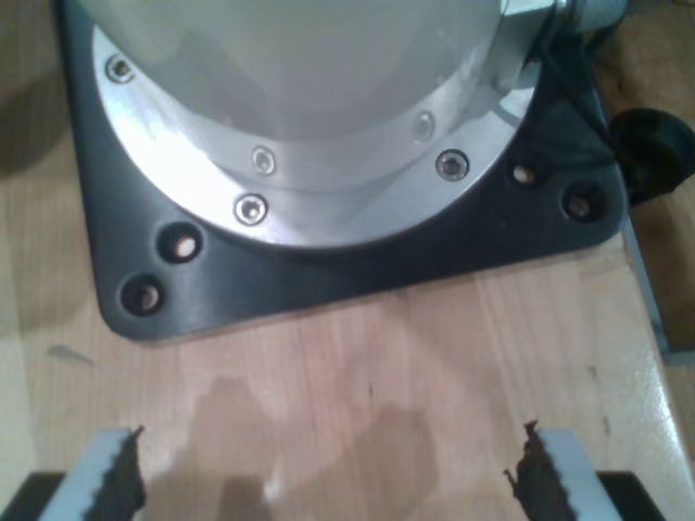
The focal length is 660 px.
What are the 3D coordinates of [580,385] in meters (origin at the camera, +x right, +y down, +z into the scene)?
(0.062, 0.032, 0.177)

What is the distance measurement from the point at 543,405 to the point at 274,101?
107 millimetres

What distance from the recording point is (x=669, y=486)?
0.564ft

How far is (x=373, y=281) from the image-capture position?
18.0cm

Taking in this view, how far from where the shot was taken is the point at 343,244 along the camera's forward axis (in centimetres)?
17.1

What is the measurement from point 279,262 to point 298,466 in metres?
0.055

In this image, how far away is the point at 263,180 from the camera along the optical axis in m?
0.172

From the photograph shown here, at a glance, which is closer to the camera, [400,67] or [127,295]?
[400,67]

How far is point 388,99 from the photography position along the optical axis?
5.37 inches

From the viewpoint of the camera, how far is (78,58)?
0.192 metres

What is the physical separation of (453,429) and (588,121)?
3.50 inches

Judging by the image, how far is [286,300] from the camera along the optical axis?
18.0cm

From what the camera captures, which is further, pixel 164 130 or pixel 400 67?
pixel 164 130

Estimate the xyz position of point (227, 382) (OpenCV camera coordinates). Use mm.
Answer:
(-33, 32, 180)

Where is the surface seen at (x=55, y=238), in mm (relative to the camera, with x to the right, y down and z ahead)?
(-83, -8, 189)

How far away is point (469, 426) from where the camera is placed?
176 millimetres

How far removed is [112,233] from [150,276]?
1.6 centimetres

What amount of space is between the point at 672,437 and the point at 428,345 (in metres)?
0.067

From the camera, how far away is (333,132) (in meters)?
0.145

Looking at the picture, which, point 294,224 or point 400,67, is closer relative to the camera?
point 400,67

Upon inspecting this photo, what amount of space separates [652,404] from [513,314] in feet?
0.139
